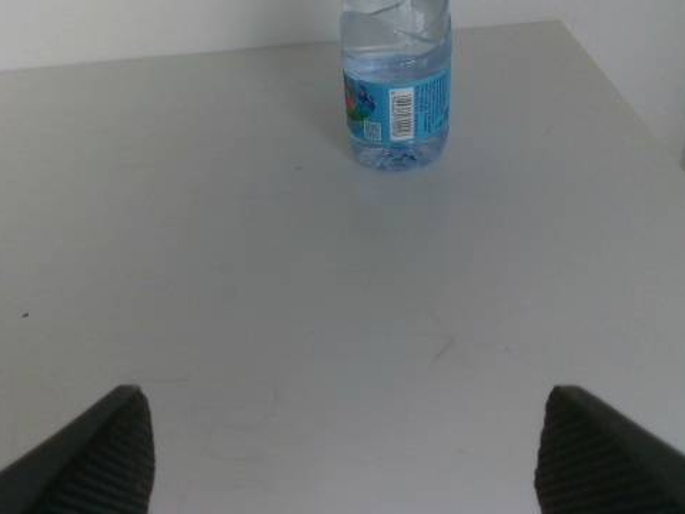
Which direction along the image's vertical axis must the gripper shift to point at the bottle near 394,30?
up
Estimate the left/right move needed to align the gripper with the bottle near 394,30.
right 3.7 cm
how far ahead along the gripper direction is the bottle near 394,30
28.1 cm
